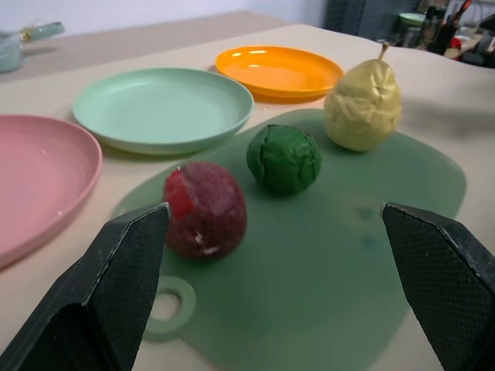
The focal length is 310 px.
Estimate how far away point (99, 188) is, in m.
0.24
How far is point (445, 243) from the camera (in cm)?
7.0
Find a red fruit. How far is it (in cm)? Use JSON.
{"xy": [205, 209], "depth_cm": 17.1}
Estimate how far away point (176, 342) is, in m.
0.16
